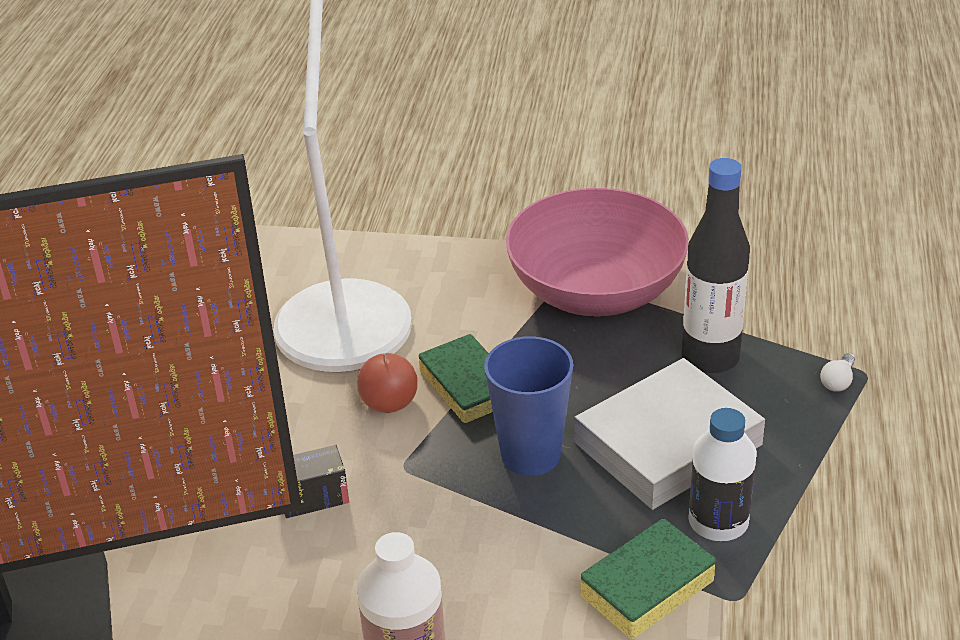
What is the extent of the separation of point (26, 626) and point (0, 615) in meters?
0.024

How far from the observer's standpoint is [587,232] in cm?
165.8

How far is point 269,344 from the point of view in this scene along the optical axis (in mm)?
1138

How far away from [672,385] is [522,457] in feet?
0.563

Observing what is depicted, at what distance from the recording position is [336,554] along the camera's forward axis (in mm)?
1324

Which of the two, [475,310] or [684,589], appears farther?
[475,310]

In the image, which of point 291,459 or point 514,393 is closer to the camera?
point 291,459

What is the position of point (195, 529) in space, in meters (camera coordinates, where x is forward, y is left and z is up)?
(1.238, 0.241, -0.177)

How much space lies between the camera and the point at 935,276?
2.837m

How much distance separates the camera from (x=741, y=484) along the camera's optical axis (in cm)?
127.7

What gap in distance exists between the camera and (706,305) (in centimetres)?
144.5

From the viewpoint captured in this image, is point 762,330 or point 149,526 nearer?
point 149,526

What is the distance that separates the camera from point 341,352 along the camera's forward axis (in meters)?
1.517

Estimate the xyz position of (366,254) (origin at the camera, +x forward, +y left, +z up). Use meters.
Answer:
(1.680, 0.130, 0.075)

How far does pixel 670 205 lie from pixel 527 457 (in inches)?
69.38

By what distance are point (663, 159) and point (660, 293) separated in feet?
5.581

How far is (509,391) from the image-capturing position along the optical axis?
51.73 inches
